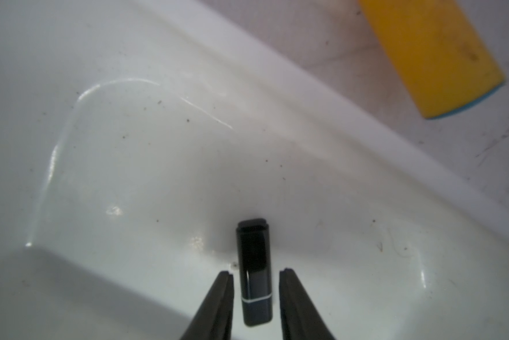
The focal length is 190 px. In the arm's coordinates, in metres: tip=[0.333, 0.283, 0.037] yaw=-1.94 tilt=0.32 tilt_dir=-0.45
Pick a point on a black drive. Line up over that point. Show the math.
Black drive: at (252, 249)
Where the gripper would land: (256, 272)
Offset right in the picture ≈ -0.002 m
Offset up in the picture ≈ 0.011 m
Picture right, in the arm's axes = (cos(yaw), sin(yaw)) = (cos(-1.94), sin(-1.94)) = (-0.361, -0.933)
Picture up, in the arm's axes = (-sin(yaw), cos(yaw)) = (0.933, -0.361)
Move = offset right × picture right + offset up × picture up = -0.002 × (-0.361, -0.933) + 0.011 × (0.933, -0.361) = (0.011, -0.002) m
Goal = tip + move = (0.333, 0.283) + (0.011, -0.002) = (0.344, 0.281) m
Length of the move = √(0.011² + (-0.002)²) = 0.011 m
Already lined up (within 0.02 m)? 0.011 < 0.02, so yes
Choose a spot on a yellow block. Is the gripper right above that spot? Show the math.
Yellow block: at (427, 54)
Where the gripper would land: (256, 272)
Offset right in the picture ≈ 0.064 m
Offset up in the picture ≈ 0.095 m
Picture right, in the arm's axes = (cos(yaw), sin(yaw)) = (cos(-1.94), sin(-1.94)) = (-0.361, -0.933)
Picture up, in the arm's axes = (-sin(yaw), cos(yaw)) = (0.933, -0.361)
Move = offset right × picture right + offset up × picture up = 0.064 × (-0.361, -0.933) + 0.095 × (0.933, -0.361) = (0.066, -0.094) m
Goal = tip + move = (0.333, 0.283) + (0.066, -0.094) = (0.399, 0.189) m
Length of the move = √(0.066² + (-0.094)²) = 0.115 m
Lined up (within 0.02 m)? 0.115 ≥ 0.02, so no
